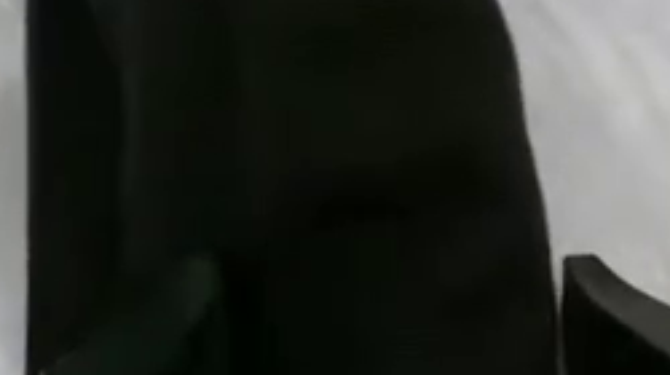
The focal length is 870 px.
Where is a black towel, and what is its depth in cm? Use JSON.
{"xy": [312, 84], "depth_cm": 13.2}
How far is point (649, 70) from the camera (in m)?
0.136
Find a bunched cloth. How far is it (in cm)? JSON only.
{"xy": [339, 298], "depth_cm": 12.4}
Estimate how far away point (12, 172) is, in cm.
13.9
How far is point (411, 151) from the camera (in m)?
0.129
